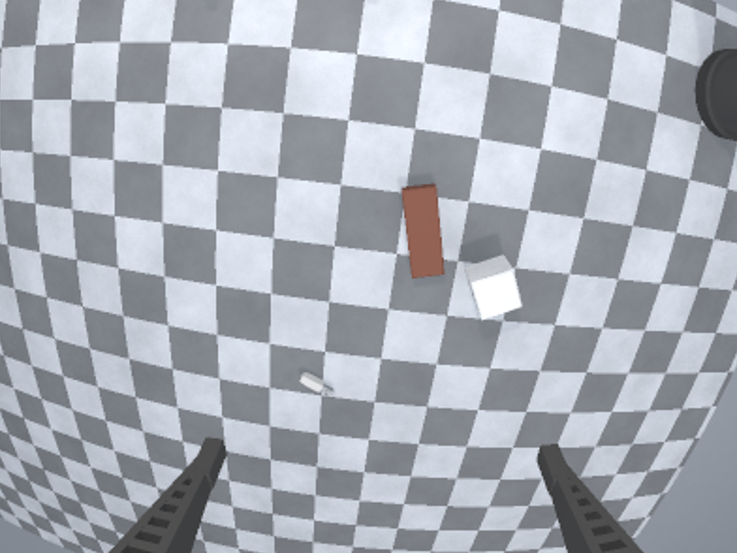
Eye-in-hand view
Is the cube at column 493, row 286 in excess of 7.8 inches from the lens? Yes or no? yes
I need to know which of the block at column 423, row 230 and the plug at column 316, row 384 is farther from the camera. The plug, I'd say.
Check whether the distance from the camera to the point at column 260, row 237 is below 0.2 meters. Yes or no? no
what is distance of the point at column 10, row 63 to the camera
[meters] Its depth is about 0.343 meters.
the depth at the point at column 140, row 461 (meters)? Roughly 0.535 meters from the viewpoint.
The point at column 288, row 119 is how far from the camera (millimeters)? 363 millimeters or so.
